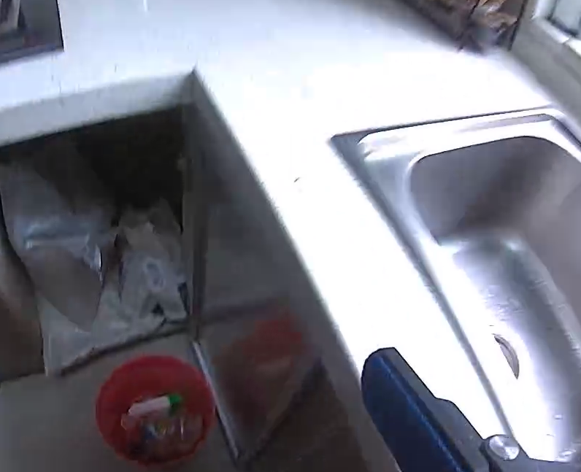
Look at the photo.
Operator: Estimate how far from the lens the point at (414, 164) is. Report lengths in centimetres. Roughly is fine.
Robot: 41
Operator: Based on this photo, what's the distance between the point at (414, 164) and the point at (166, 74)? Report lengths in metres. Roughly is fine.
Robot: 0.27
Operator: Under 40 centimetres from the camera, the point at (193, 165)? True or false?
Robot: False.
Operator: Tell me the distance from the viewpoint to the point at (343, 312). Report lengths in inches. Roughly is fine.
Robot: 12
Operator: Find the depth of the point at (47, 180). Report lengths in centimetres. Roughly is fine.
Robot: 65
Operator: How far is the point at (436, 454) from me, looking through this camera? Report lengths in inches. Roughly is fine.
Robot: 3
